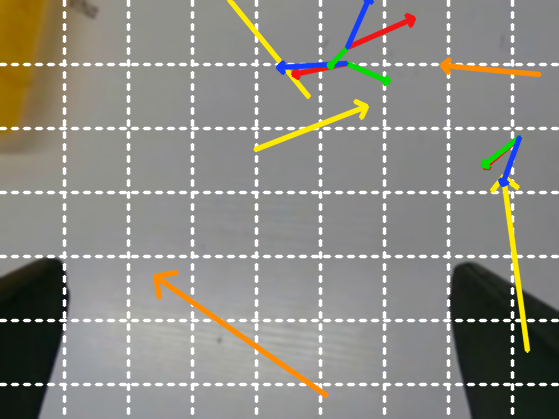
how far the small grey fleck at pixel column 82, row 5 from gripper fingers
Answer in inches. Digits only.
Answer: 17.4
